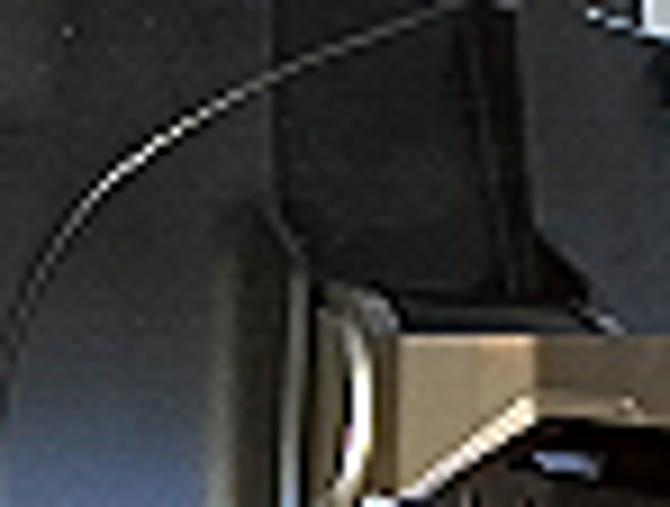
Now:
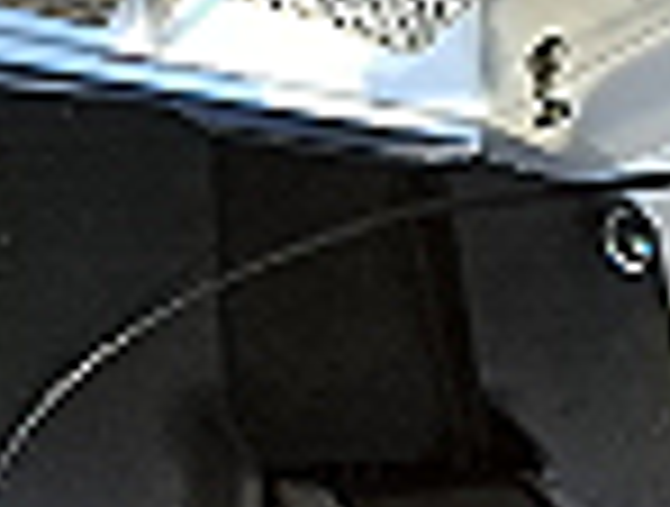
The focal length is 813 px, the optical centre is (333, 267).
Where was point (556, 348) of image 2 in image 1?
[614, 197]
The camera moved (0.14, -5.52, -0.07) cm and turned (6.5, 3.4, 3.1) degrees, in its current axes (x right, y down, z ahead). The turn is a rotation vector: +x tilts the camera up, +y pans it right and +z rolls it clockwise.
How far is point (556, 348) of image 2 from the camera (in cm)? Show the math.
In image 1: (614, 197)
Lens distortion: small
Corrected for the turn = (614, 197) rotated by (-6.5, -3.4, -3.1) degrees = (558, 276)
Shift in y = 276 - 348 = -72 px
Pixels from centre = 276 - 267 = 9 px
Depth = (focal length * move down - pixels from centre * move ahead) / shift = (813 * (-5.52) - 9 * (-0.07)) / (-72) = (-4487.76 - (-0.63)) / (-72) = -4487.13 / (-72) = 62.3 cm
